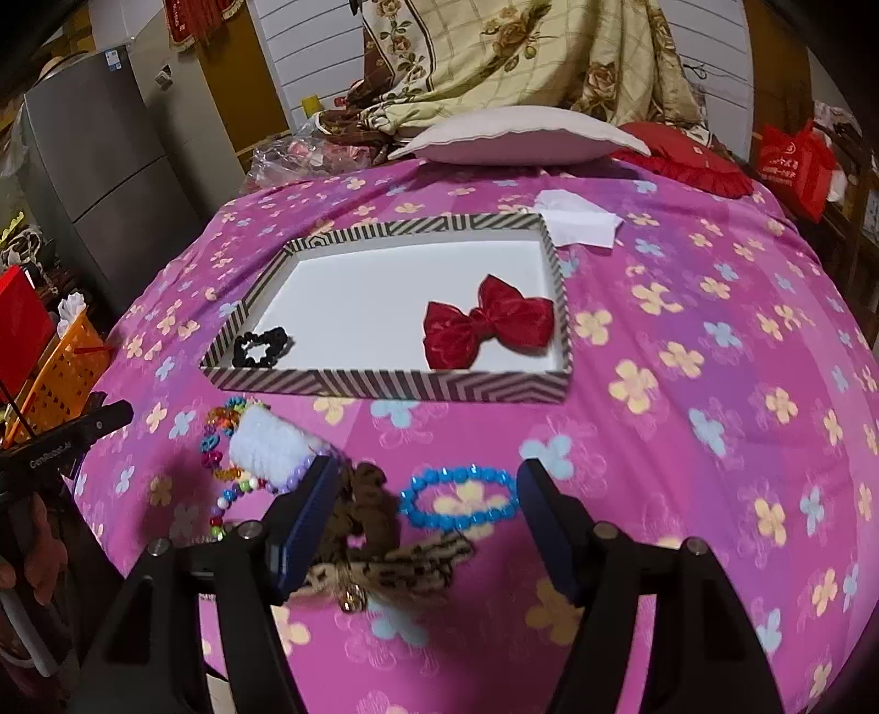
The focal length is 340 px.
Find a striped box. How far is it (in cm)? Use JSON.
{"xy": [453, 385], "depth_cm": 22.3}
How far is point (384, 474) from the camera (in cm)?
21.8
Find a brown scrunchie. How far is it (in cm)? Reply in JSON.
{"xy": [364, 509], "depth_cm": 18.0}
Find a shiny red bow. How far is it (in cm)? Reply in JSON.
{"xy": [523, 323], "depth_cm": 24.8}
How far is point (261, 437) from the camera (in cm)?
21.2
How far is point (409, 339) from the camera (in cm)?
29.1
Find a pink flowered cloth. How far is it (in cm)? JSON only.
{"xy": [706, 442], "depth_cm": 17.2}
